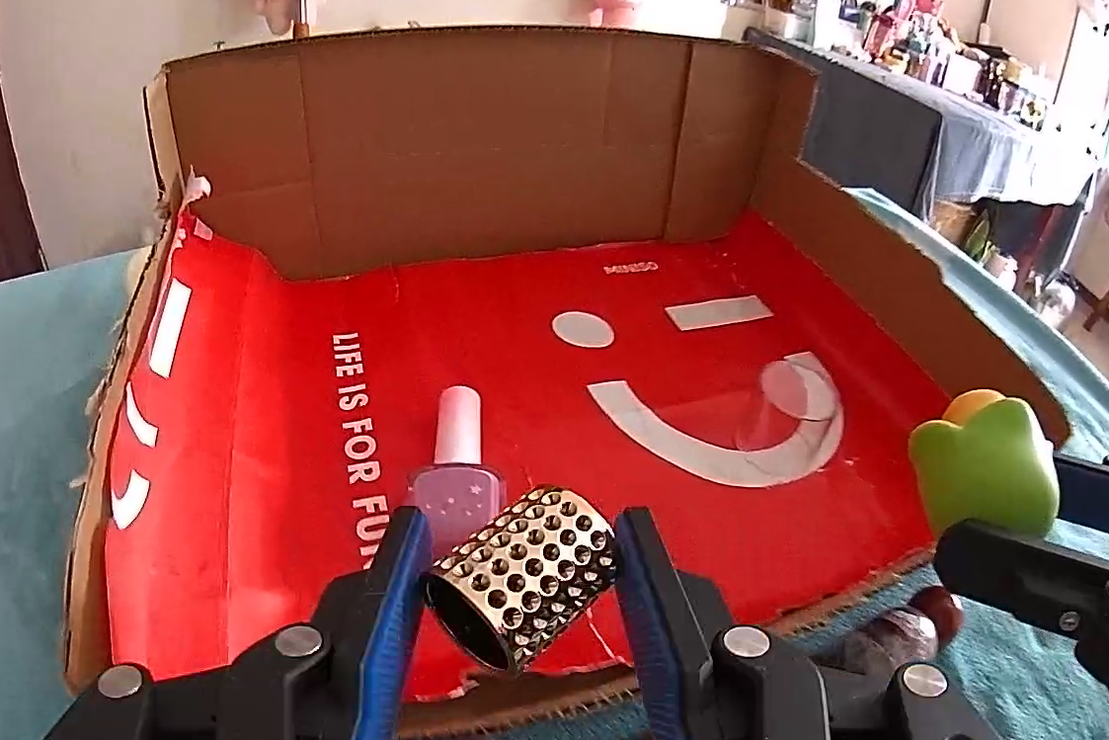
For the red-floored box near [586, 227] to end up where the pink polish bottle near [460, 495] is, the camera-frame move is 6 cm left, 13 cm down and 16 cm back.
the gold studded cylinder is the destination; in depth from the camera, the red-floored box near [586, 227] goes closer
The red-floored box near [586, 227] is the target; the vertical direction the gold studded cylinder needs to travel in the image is up.
